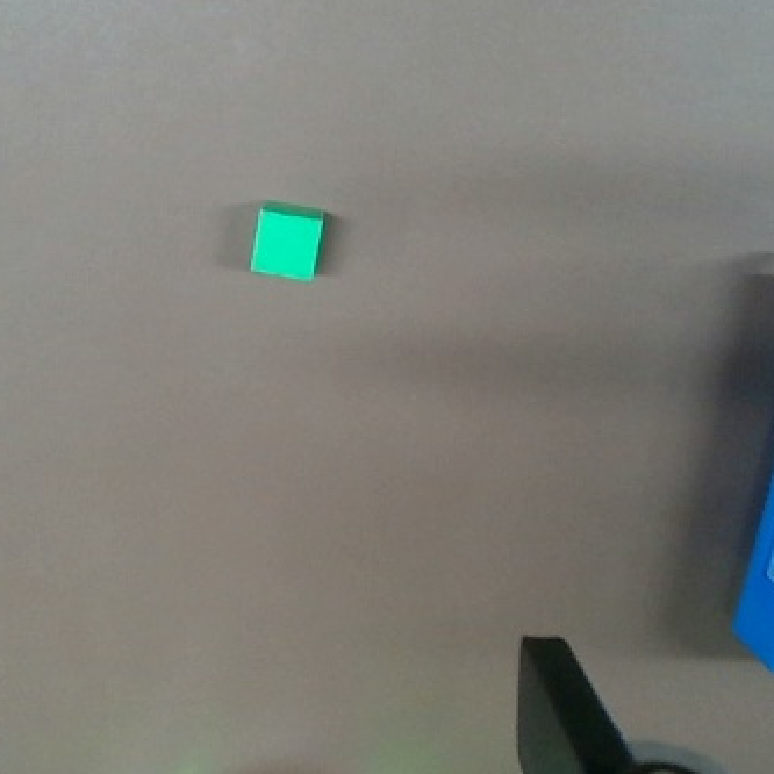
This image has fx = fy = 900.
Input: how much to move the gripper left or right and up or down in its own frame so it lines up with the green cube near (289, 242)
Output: Left: 0.2 centimetres / up: 9.5 centimetres.
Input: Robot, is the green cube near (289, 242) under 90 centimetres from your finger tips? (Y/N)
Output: Y.
